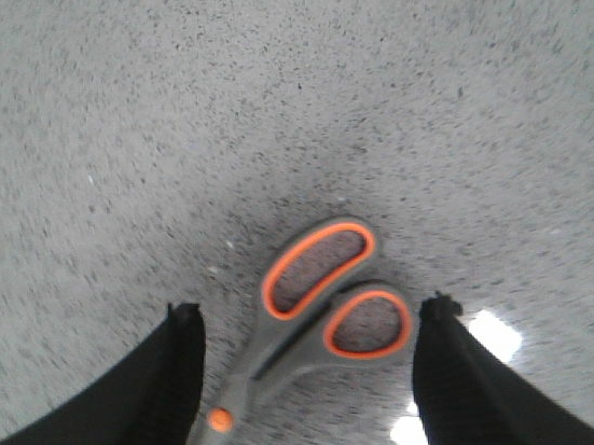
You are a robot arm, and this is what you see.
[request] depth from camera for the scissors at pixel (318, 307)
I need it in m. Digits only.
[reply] 0.274
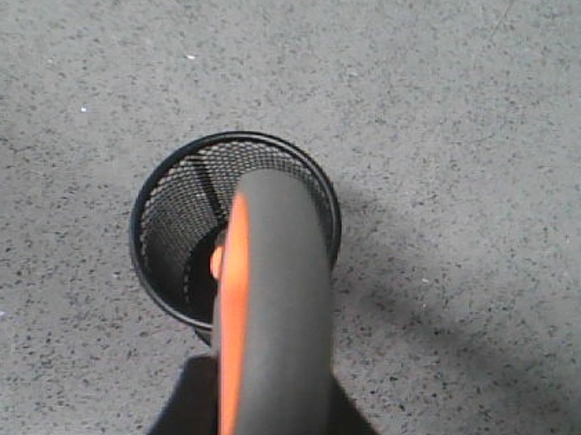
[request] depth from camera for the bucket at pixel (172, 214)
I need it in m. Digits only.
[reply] 0.318
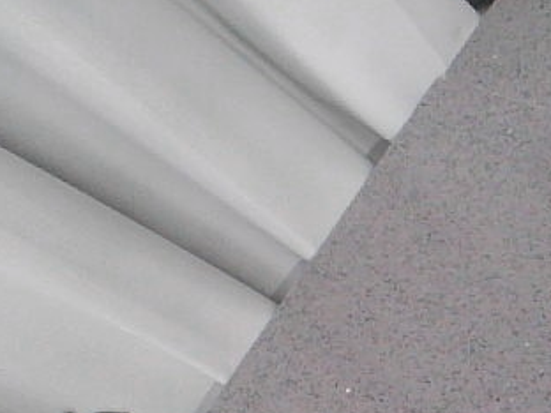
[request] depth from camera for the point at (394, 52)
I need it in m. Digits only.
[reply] 0.646
